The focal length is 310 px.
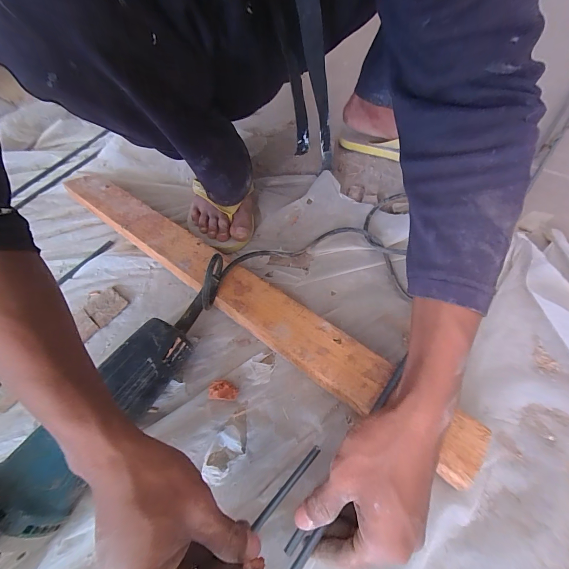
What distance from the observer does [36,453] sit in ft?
0.808

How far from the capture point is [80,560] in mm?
251

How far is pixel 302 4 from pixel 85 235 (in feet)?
1.424

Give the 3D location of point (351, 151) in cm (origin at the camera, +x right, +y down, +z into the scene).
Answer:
(12.1, -23.9, 55.4)

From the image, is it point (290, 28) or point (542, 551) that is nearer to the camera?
point (542, 551)

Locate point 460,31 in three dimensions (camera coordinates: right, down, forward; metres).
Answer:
(0.104, -0.149, 0.181)

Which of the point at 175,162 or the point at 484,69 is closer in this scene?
the point at 484,69

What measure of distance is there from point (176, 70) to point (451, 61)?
0.196 m

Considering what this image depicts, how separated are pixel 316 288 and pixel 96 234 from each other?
0.371 metres

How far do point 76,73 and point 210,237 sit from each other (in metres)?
0.268

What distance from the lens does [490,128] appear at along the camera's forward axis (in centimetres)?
19.4

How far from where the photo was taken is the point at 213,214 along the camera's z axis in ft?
1.463

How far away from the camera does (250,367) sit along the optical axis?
0.333m

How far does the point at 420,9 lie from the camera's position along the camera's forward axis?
18.6 centimetres

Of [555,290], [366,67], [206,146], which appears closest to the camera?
[206,146]

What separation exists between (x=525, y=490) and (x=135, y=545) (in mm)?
299

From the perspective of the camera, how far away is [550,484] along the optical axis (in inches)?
10.04

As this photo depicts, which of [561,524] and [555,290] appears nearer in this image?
[561,524]

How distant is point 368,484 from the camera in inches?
7.22

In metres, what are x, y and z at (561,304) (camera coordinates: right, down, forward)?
(0.295, 0.022, 0.323)

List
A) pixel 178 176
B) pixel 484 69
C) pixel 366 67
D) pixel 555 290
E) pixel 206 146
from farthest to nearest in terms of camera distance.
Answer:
pixel 178 176
pixel 366 67
pixel 555 290
pixel 206 146
pixel 484 69

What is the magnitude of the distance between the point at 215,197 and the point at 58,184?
0.385 metres

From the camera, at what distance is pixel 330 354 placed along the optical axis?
30.8cm
